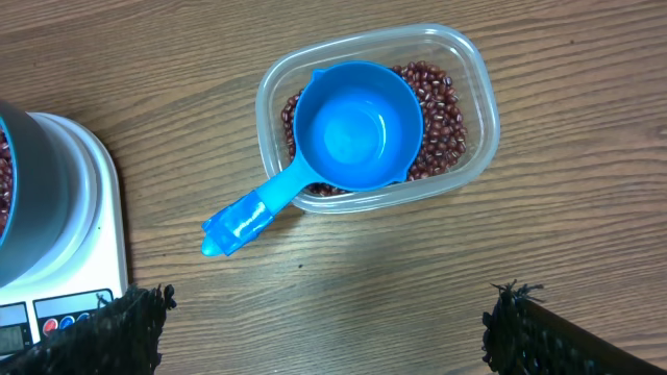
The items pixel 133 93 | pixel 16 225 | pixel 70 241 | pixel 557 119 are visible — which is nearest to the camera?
pixel 16 225

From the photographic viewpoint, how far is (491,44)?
30.2 centimetres

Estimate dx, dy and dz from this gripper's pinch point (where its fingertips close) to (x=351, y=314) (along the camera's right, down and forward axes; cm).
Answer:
(1.8, 7.3, 18.9)

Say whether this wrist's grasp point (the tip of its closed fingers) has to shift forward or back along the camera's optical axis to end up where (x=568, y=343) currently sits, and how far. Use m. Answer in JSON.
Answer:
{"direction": "back", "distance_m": 0.027}

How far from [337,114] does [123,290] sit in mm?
228

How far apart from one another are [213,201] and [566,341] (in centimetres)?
27.8

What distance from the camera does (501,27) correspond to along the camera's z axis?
303 millimetres

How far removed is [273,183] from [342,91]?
89 mm

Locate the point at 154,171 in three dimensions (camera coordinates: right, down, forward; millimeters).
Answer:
(-160, -13, 306)

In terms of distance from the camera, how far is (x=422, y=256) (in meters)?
0.286

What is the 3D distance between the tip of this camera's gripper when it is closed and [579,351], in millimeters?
57

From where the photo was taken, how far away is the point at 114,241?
0.280m

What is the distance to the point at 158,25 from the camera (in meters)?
0.322

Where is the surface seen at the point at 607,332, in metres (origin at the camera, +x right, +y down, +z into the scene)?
(0.224, 0.119, 0.272)

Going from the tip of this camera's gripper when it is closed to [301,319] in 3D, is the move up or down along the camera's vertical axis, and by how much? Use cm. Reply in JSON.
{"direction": "down", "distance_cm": 7.8}

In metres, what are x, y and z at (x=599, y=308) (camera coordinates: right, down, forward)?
(0.220, 0.101, 0.274)

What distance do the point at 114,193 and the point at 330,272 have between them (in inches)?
7.76

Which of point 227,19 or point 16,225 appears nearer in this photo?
point 16,225

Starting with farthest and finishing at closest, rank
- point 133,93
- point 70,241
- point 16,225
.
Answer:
1. point 133,93
2. point 70,241
3. point 16,225

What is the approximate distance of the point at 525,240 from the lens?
28.2 centimetres

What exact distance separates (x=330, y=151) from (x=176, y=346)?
21.3 cm

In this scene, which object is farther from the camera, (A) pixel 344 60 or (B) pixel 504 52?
(B) pixel 504 52

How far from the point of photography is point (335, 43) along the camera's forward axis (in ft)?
0.758

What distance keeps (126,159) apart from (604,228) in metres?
0.422

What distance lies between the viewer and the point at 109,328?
7.3 centimetres

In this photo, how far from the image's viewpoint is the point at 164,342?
0.289 m
